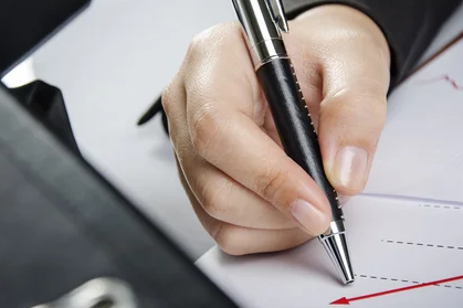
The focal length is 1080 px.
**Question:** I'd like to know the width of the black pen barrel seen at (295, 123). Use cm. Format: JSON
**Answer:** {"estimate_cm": 1.0}

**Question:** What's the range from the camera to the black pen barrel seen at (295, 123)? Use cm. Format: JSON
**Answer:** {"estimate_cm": 31.2}

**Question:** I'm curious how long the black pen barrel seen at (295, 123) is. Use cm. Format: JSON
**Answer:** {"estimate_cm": 5.0}

